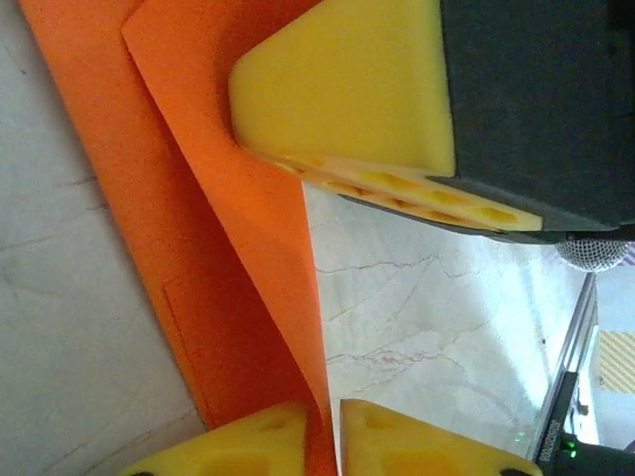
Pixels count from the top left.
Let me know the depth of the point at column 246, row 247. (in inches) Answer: 3.5in
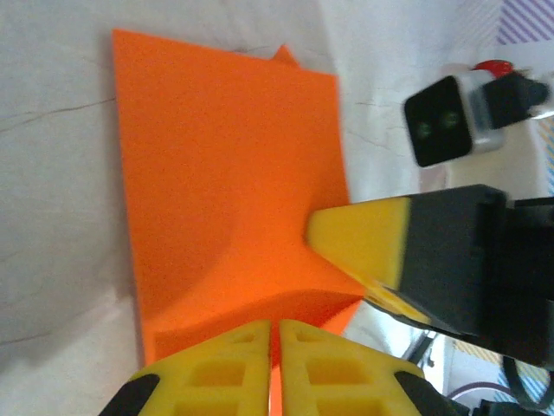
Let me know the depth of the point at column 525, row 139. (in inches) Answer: 6.2in
